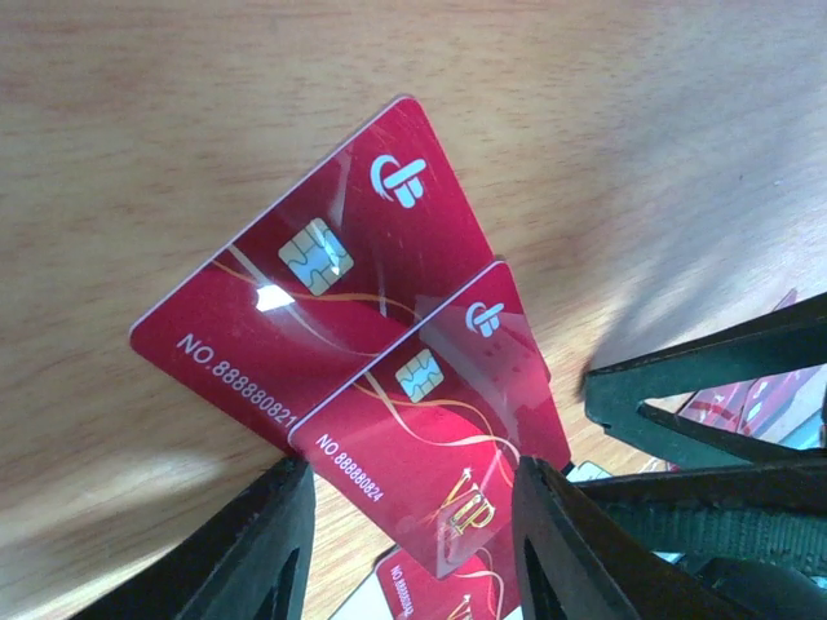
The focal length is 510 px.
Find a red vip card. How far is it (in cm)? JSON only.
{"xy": [345, 264], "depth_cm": 8.1}
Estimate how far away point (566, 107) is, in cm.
9.2
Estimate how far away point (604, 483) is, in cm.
9.5
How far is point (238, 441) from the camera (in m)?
0.085
